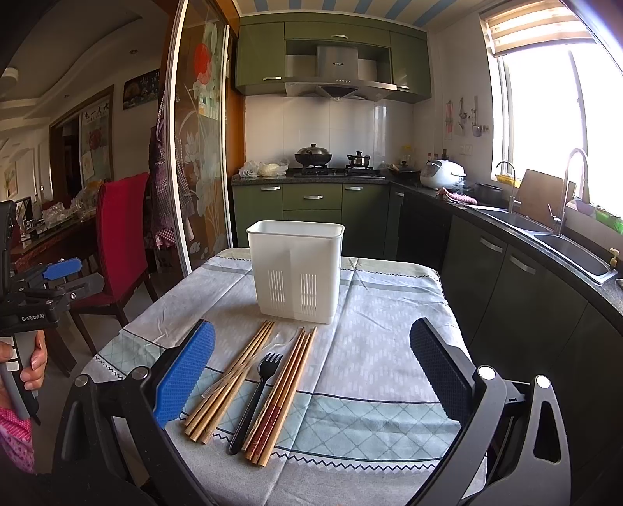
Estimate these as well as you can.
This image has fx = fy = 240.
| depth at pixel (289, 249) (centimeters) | 34.6 |
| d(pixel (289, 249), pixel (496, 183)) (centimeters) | 162.3 |
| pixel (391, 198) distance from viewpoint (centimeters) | 181.0 |
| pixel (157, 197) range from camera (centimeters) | 112.1 |
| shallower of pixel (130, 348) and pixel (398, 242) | pixel (130, 348) |
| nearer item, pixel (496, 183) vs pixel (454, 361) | pixel (454, 361) |
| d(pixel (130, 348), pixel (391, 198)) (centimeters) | 189.6 |
